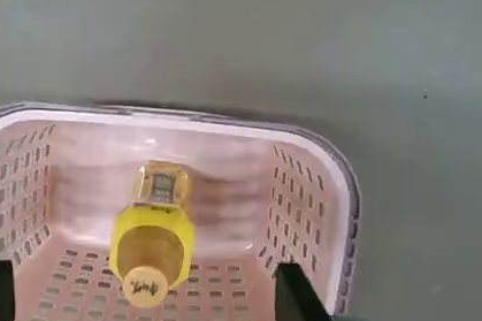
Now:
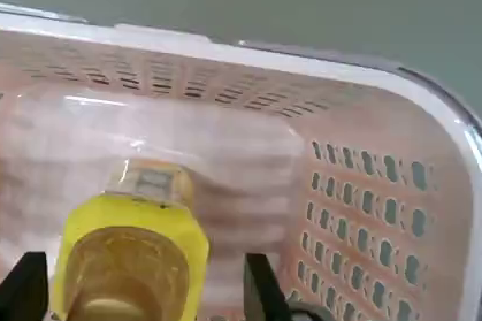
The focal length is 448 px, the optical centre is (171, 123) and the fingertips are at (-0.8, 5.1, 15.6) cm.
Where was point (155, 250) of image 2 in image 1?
[165, 237]
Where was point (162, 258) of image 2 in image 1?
[167, 243]
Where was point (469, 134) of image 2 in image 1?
[339, 167]
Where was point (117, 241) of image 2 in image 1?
[144, 233]
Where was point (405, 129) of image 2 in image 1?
[309, 158]
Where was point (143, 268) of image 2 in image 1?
[158, 249]
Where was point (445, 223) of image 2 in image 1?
[330, 212]
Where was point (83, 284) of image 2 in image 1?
[128, 258]
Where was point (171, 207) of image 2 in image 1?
[173, 211]
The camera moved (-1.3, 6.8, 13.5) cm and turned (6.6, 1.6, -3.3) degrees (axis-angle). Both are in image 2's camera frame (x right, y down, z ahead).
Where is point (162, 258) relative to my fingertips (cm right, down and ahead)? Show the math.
Same point in image 1: (167, 243)
Lens distortion: small
Without the rotation = (167, 243) rotated by (-6.6, -1.6, 3.3) degrees = (145, 300)
Parallax in y = 300 - 258 = 42 px
Pixels from centre = 300 - 123 = 177 px
Depth = (focal length · move down - pixels from centre · move ahead) / parallax = (448 · 6.8 - 177 · 13.5) / 42 = (3046.4 - 2389.5) / 42 = 656.9 / 42 = 15.6 cm
Right of the camera = (x - centre x) · depth / focal length = (162 - 171) · 15.6 / 448 = -0.3 cm
Down from the camera = (y - centre y) · depth / focal length = (258 - 123) · 15.6 / 448 = 4.7 cm
From the fingertips = (right, down, depth) - fingertips = (-0.3, 4.7, 15.6) - (-0.8, 5.1, 15.6) = (0.5, -0.4, 0.0) cm
If I closed now, would that point be between the fingertips? yes
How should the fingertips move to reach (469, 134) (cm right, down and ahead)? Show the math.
Same point in image 1: (339, 167)
Lens distortion: small
Without the rotation = (339, 167) rotated by (-6.6, -1.6, 3.3) degrees = (324, 229)
Parallax in x = 324 - 469 = -145 px
Pixels from centre = 324 - 171 = 153 px
Depth = (focal length · move right - pixels from centre · move ahead) / parallax = (448 · (-1.3) - 153 · 13.5) / (-145) = (-582.4 - 2065.5) / (-145) = -2647.9 / (-145) = 18.3 cm
Right of the camera ≈ 12.4 cm
Down from the camera ≈ 0.4 cm
From the fingertips = (right, down, depth) - fingertips = (12.4, 0.4, 18.3) - (-0.8, 5.1, 15.6) = (13.2, -4.7, 2.7) cm
If I closed now, would that point be between the fingertips? no
